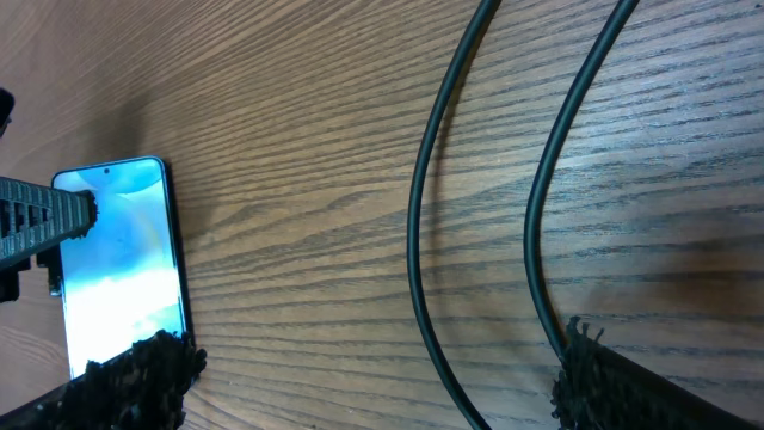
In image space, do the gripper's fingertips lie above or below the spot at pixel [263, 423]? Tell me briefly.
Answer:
The gripper's fingertips appear above the spot at pixel [263, 423] in the picture.
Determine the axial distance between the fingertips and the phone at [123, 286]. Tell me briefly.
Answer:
Looking down the gripper's axis, the fingertips are behind the phone at [123, 286] by 0.139 m.
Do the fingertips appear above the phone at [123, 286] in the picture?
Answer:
No.
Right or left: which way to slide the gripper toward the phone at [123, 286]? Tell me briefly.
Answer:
Horizontally, the phone at [123, 286] is offset from the gripper to the left.
